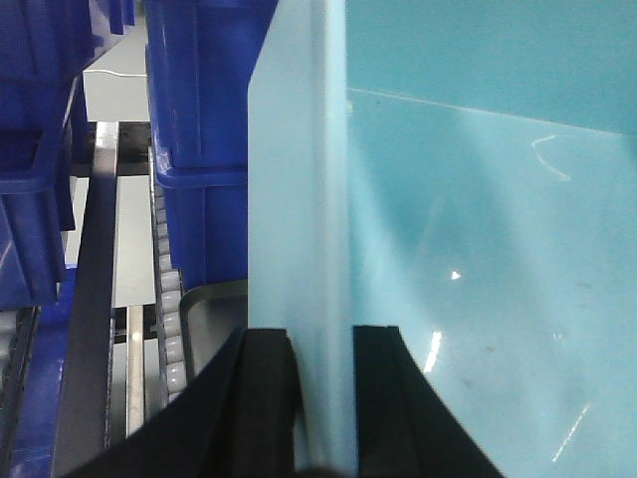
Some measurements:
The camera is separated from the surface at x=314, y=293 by 11.1 cm.
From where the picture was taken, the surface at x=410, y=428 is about 7.9 cm away.
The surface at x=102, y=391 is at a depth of 45.3 cm.
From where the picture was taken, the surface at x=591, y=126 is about 26.0 cm away.
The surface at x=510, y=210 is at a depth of 23.5 cm.
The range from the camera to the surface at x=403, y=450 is 7.4 cm.
